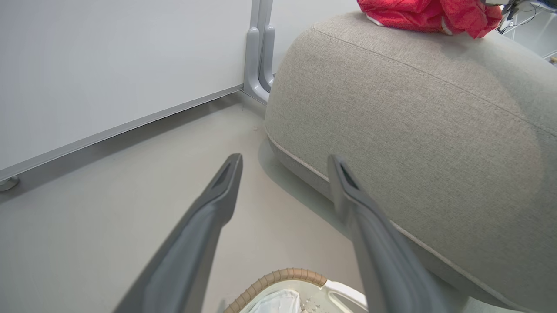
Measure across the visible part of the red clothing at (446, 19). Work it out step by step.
True size ≈ 15.9 cm
Edges: (374, 19), (501, 19)
Size in the image = 501 - 374 = 127 px
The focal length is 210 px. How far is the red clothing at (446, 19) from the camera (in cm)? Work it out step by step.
Distance from the camera = focal length × true size / size in the image = 210 × 15.9 / 127 = 26.3 cm
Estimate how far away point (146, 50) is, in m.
0.39
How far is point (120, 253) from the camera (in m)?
0.33
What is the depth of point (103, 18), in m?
0.31
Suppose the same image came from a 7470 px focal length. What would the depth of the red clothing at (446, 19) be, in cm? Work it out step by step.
Distance from the camera = focal length × true size / size in the image = 7470 × 15.9 / 127 = 935.2 cm
